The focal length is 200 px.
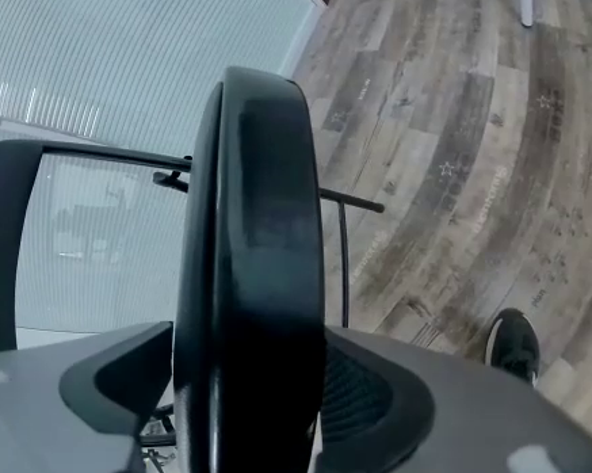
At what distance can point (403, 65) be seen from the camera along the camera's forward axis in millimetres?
546

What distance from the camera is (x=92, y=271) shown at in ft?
2.246

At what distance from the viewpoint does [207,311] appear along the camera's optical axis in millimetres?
74

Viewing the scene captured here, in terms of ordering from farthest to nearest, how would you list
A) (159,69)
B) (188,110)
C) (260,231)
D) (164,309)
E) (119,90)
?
(164,309)
(188,110)
(159,69)
(119,90)
(260,231)

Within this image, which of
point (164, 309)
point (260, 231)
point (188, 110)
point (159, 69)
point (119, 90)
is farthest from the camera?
point (164, 309)

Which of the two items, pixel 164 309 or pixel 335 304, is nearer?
pixel 335 304

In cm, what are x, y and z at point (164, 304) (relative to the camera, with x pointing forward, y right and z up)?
(109.0, -81.2, -44.9)

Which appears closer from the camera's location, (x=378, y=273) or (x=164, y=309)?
(x=378, y=273)

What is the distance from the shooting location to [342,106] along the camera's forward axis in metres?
0.686

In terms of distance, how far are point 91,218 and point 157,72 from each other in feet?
2.203

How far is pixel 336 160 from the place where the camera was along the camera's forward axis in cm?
68.1

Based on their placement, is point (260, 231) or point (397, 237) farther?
point (397, 237)

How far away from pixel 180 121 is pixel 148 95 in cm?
16.5

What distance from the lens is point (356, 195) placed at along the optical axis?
0.625 metres

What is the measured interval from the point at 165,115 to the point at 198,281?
85.3cm

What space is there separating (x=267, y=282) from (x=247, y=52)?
1026 millimetres

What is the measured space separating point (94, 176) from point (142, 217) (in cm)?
28.4

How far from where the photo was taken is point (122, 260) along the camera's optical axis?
30.55 inches

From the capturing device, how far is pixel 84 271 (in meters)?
0.654

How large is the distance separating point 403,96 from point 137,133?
935mm

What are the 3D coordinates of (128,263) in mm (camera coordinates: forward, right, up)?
(801, -830, -149)

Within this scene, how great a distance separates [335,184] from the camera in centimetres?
67.5

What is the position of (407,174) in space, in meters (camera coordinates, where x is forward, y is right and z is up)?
(0.540, 0.309, 0.164)
